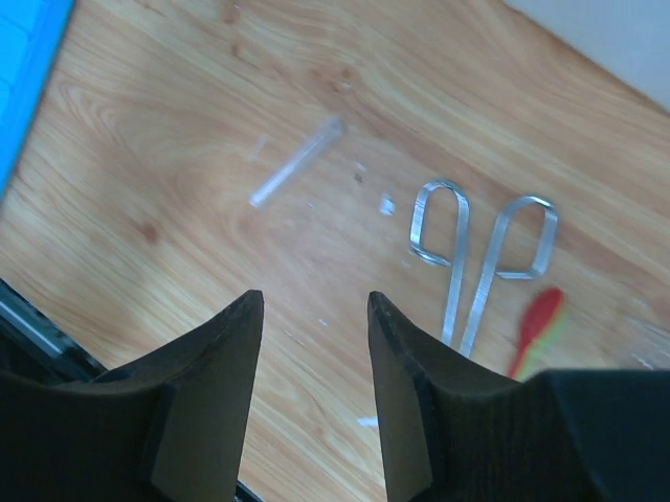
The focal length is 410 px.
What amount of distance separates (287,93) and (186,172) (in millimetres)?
90

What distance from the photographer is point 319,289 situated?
0.267m

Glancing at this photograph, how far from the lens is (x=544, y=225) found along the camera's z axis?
0.229 meters

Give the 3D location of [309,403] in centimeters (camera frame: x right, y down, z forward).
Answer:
(-1.5, 10.6, 27.7)

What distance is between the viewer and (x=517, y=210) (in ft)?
0.761

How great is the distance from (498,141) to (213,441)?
21.5 cm

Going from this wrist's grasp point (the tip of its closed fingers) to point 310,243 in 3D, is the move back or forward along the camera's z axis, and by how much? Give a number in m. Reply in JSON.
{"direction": "forward", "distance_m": 0.117}

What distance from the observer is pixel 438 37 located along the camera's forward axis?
235mm

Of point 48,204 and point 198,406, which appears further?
point 48,204

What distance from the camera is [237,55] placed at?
267mm

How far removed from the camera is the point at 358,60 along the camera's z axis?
0.247 metres

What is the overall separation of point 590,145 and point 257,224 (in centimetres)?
20.3

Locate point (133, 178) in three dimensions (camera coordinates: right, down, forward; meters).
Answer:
(-0.145, -0.051, 0.296)

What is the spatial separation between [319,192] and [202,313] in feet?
0.401

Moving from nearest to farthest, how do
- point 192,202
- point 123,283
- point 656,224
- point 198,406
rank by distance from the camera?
1. point 198,406
2. point 656,224
3. point 192,202
4. point 123,283

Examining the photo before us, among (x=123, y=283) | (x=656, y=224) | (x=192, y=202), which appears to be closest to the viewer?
(x=656, y=224)

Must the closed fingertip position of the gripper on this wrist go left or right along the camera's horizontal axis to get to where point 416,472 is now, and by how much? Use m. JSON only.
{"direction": "right", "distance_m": 0.021}

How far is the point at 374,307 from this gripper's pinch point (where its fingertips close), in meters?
0.030

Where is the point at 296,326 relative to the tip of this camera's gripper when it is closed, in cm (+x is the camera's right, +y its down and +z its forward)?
(-1.7, 3.3, 12.5)

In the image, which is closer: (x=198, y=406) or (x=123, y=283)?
(x=198, y=406)

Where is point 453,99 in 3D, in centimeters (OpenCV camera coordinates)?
(7.1, -8.6, 23.6)

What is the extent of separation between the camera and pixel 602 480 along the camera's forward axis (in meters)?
0.029

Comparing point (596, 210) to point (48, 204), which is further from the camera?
point (48, 204)

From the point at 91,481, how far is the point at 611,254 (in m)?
0.253

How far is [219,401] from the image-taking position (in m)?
0.091

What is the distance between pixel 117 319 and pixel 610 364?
0.333 metres

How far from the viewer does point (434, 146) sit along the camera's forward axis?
0.241m
